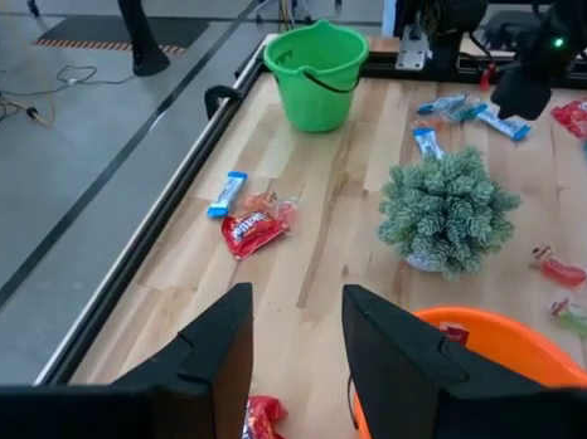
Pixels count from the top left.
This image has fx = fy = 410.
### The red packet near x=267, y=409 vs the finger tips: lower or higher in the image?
lower

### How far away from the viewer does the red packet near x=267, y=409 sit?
0.403 m

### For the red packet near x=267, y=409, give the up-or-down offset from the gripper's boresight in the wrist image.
down 0.249 m

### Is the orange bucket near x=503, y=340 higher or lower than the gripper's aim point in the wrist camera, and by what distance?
down 0.138 m

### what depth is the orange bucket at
0.323 m

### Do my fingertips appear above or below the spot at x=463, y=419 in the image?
above

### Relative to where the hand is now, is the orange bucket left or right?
right

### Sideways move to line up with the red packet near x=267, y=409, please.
left 0.005 m

